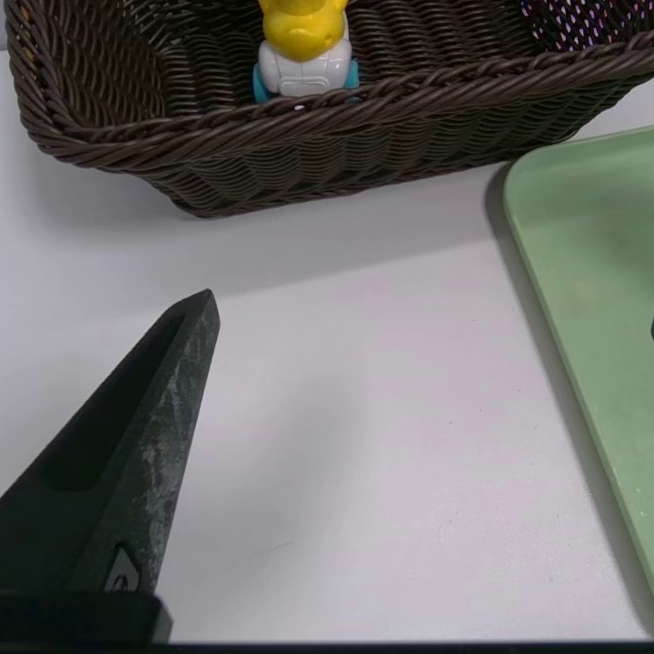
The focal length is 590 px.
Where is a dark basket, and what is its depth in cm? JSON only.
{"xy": [492, 74], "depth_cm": 23.7}
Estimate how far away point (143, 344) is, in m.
0.10
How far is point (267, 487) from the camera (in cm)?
26.4
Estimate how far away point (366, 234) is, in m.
0.32
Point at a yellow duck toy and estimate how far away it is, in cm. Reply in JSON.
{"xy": [306, 64], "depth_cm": 30.2}
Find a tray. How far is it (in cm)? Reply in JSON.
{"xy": [641, 205], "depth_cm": 32.2}
